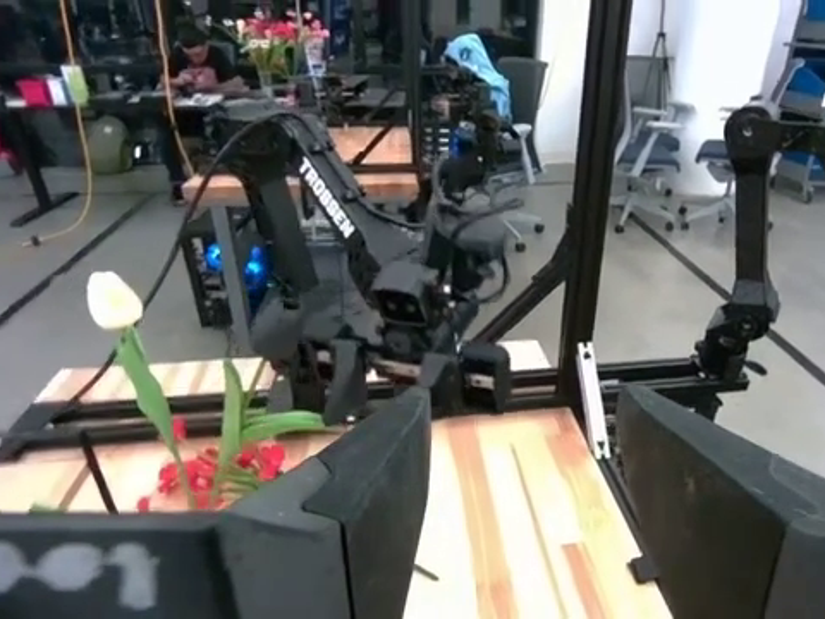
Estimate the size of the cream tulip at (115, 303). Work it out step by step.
True span ≈ 4.2 cm
Edges: (115, 274), (115, 329)
Span in the image = 329 − 274 = 55 px
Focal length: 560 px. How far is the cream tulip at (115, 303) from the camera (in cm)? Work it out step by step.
Distance = focal length × true span / span in the image = 560 × 4.2 / 55 = 42.8 cm
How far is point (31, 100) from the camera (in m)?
3.353
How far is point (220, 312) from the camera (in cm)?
246.9
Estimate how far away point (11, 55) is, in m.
3.705
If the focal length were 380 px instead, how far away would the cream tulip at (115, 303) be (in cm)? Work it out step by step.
Distance = focal length × true span / span in the image = 380 × 4.2 / 55 = 29.0 cm
